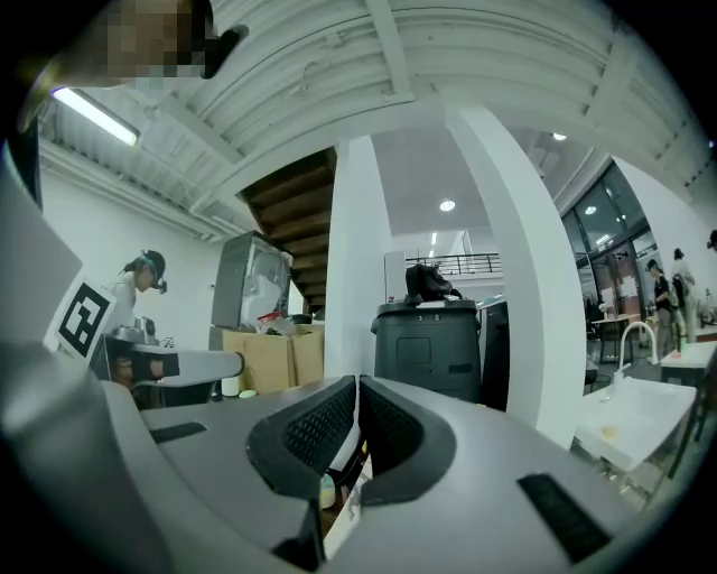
- Is the spot at pixel (x=215, y=250) more remote from the camera than the dark grey bin at (x=431, y=343)?
- yes
- How much distance lies between the spot at pixel (x=257, y=234) and the dark grey bin at (x=431, y=343), point to point, in meters?
- 1.54 m
- which is deeper the spot at pixel (x=459, y=178) or the spot at pixel (x=268, y=325)
- the spot at pixel (x=459, y=178)
- From this vantage point, how far off is the spot at pixel (x=229, y=240), in meters?
- 1.39 m
- How far into the scene is the spot at pixel (x=472, y=387), counting from the camera, in meters?
- 0.65 m
- How far off is the spot at pixel (x=472, y=387) from the spot at pixel (x=229, y=240), in meters?
- 2.17 m
- Is the spot at pixel (x=362, y=324) at a shallower depth than the spot at pixel (x=257, y=234)?
- yes
- Roughly how far is the spot at pixel (x=215, y=250) from the spot at pixel (x=362, y=324) in the actual scene, in meters?
- 3.02 m
